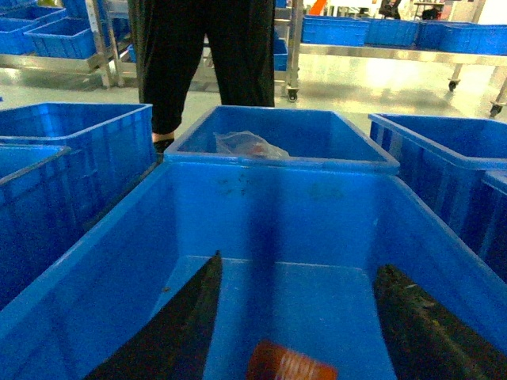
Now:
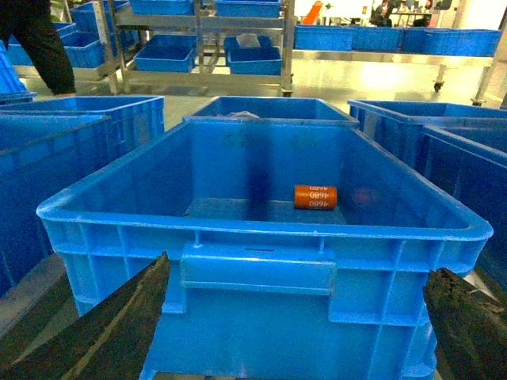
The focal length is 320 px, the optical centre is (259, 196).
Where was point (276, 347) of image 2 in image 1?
out of view
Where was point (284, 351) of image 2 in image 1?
out of view
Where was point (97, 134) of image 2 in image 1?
[47, 177]
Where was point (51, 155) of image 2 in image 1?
out of view
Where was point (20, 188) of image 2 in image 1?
out of view
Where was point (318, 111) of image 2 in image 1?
[334, 129]
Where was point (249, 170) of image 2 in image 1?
[252, 225]
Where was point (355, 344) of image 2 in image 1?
out of view
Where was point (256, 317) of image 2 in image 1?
out of view
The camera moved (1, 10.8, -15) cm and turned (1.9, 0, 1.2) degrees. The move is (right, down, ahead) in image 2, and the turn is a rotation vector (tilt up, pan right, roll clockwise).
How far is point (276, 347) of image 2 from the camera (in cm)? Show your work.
In image 1: out of view, so can't triangulate
Depth ≈ 25.3 cm
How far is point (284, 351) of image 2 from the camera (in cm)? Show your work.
In image 1: out of view, so can't triangulate
Depth ≈ 25.5 cm
